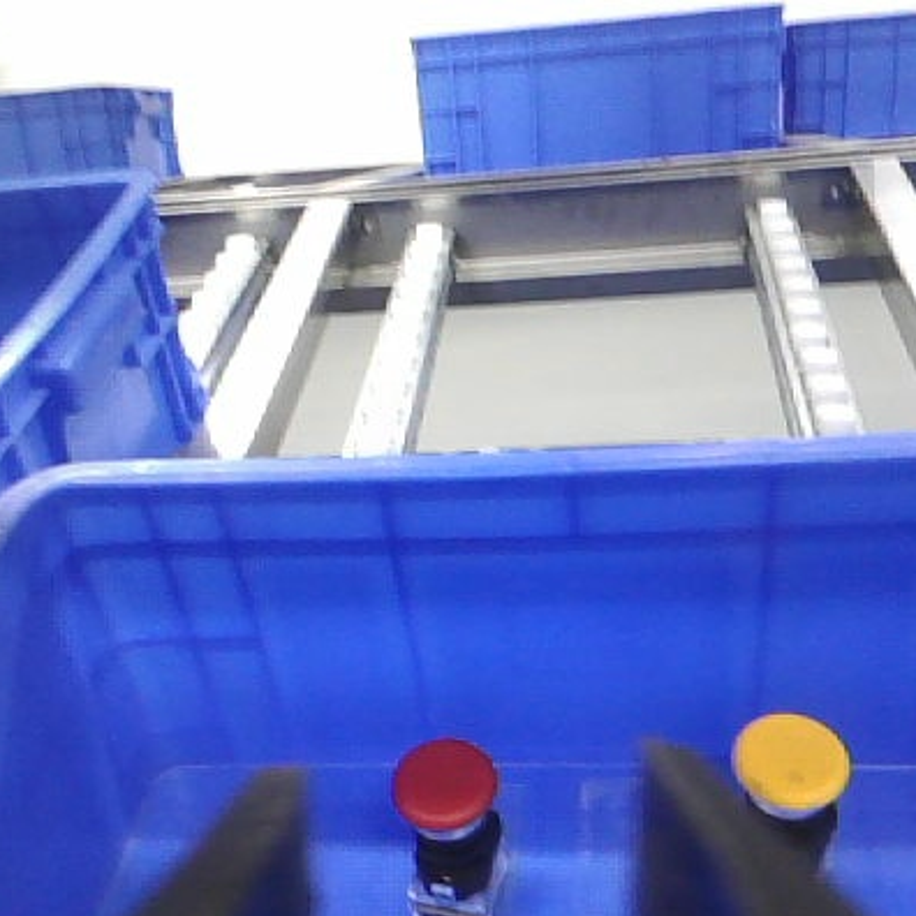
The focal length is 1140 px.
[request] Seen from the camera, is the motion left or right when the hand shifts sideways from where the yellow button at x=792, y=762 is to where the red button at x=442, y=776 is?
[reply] left
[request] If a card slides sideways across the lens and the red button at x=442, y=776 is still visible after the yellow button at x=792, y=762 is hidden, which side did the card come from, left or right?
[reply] right
